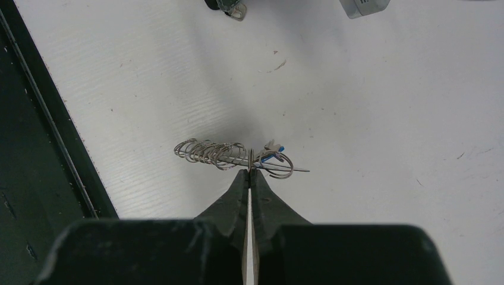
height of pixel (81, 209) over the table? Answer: Its height is 0.0in.
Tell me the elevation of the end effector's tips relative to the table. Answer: The drop is 5.7in.
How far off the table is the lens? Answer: The camera is at 11.5in.
